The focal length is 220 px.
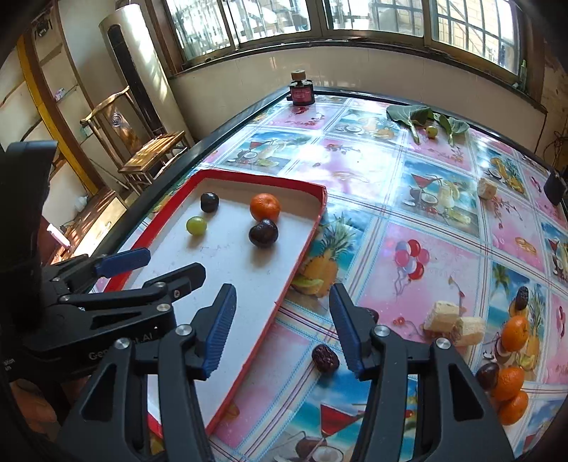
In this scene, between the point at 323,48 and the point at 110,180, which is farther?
the point at 110,180

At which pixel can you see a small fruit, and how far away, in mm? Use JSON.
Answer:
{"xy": [431, 130], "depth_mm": 297}

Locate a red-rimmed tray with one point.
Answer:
[302,249]

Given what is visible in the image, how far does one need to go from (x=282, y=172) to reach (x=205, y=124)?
1.784 m

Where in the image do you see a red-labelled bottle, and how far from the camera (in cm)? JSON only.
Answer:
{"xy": [302, 93], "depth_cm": 43.2}

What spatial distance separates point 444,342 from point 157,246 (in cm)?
30.7

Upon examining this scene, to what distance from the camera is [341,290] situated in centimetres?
11.0

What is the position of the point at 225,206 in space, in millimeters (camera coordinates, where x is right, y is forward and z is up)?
(-73, 278, 37)

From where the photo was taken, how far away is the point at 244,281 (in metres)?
0.209

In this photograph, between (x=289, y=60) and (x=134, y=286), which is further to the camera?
(x=289, y=60)

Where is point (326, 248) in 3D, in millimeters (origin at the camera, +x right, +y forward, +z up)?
(45, 218, -15)

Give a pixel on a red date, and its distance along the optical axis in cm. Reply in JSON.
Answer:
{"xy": [325, 357], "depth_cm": 14.3}

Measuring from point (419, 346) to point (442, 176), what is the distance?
0.285 meters

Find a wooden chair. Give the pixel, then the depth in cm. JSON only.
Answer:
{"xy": [149, 153], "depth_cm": 117.1}

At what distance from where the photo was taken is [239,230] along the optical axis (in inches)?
9.82

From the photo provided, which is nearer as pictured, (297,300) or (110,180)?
(297,300)

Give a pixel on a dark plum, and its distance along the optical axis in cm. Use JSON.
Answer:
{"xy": [208, 202], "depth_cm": 26.4}

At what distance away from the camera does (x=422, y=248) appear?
19.3 centimetres

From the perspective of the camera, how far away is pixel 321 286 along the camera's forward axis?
0.196 meters

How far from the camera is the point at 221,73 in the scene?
1203mm

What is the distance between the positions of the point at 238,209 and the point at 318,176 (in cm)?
11.5

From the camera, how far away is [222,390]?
0.486ft

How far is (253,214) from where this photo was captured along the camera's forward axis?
23.4cm
